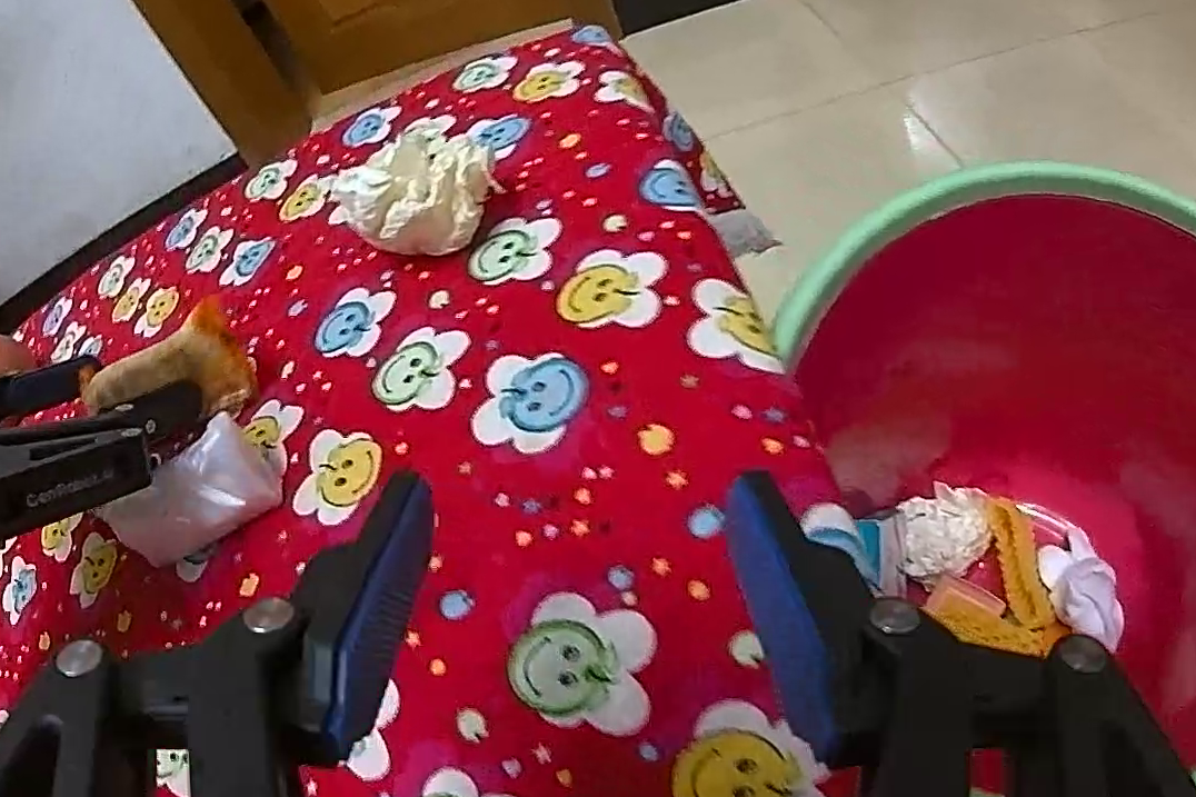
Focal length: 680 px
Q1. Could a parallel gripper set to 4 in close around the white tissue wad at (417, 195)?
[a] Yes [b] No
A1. [a]

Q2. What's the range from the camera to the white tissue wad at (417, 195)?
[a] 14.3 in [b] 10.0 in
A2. [b]

